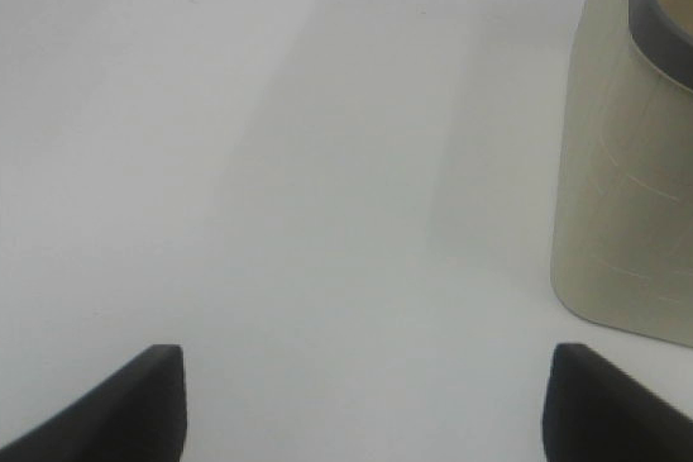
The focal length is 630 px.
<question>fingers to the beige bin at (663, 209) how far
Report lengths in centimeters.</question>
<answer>25.4 centimeters</answer>
